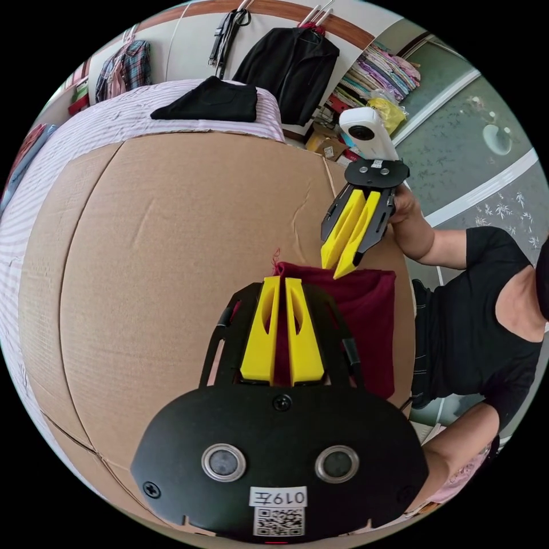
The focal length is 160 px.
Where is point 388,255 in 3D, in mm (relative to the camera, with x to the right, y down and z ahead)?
(325, -69, 406)

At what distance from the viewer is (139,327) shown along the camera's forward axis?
186 mm

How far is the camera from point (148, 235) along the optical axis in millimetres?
217

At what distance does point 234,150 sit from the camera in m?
0.31

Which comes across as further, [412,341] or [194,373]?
[412,341]

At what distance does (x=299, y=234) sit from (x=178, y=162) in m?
0.32

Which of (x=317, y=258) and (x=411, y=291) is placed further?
(x=411, y=291)

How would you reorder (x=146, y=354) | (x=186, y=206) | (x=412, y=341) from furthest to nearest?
(x=412, y=341) → (x=186, y=206) → (x=146, y=354)

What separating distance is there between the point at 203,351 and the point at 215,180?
31.7 centimetres

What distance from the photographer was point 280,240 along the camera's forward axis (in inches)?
11.47

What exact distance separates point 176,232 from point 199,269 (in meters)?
0.08

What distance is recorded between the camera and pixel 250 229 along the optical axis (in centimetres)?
27.8

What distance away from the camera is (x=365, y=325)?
262 mm

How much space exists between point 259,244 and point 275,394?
252 mm

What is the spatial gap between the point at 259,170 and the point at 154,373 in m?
0.45

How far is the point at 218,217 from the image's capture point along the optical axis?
0.26 metres

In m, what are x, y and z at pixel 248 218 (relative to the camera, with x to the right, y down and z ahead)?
(-0.056, -0.112, 0.281)

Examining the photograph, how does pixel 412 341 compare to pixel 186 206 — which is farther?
pixel 412 341

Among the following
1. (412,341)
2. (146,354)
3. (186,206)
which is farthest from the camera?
(412,341)

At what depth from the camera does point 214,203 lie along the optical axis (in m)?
0.27

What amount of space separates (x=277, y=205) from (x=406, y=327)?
50.5cm

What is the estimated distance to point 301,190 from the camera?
34.0 cm

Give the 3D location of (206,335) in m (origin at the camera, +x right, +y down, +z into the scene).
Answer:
(-0.109, 0.084, 0.218)
